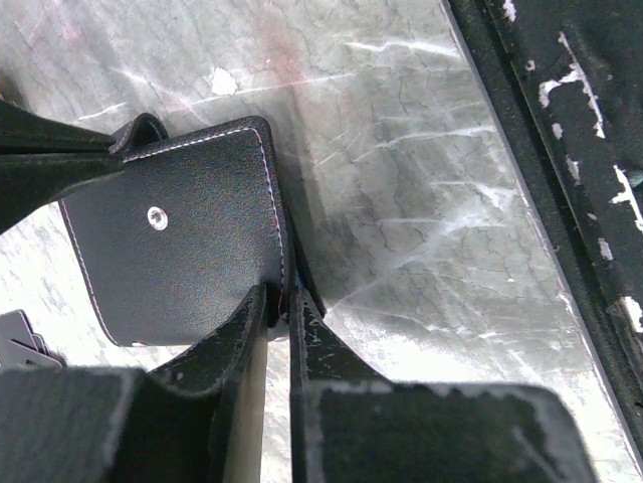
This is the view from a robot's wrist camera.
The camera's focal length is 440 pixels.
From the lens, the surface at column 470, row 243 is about 13 cm away.
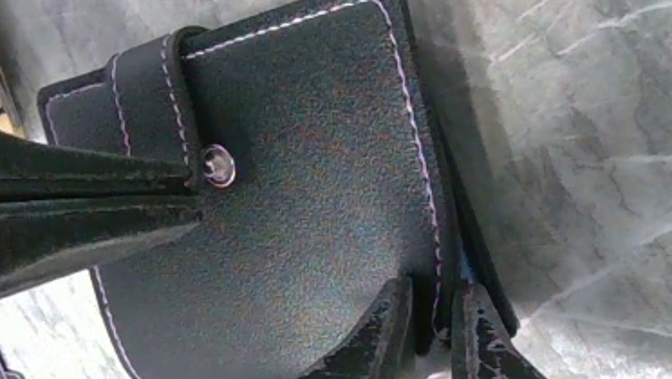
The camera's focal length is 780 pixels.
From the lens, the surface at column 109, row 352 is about 25 cm away.
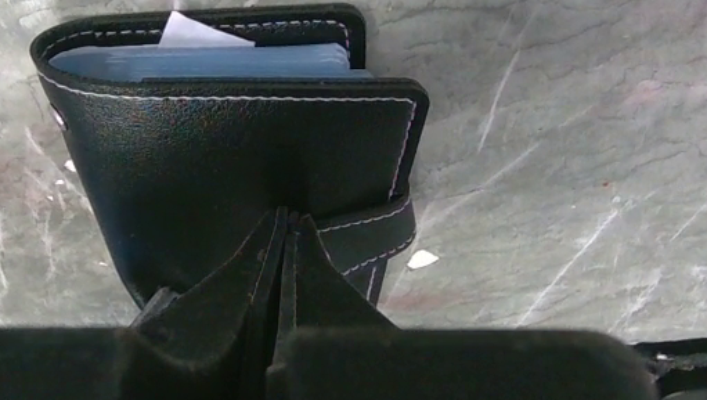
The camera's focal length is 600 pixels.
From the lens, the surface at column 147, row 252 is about 16 cm away.
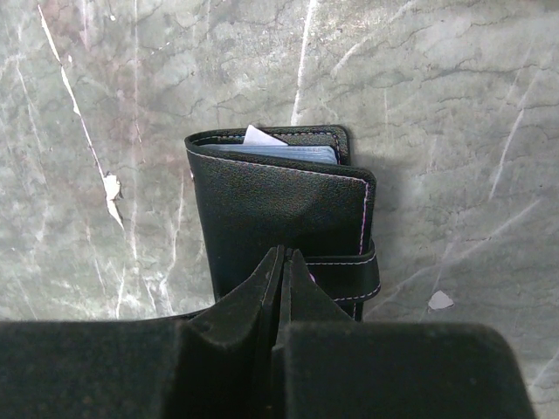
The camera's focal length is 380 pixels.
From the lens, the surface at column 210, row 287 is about 21 cm away.
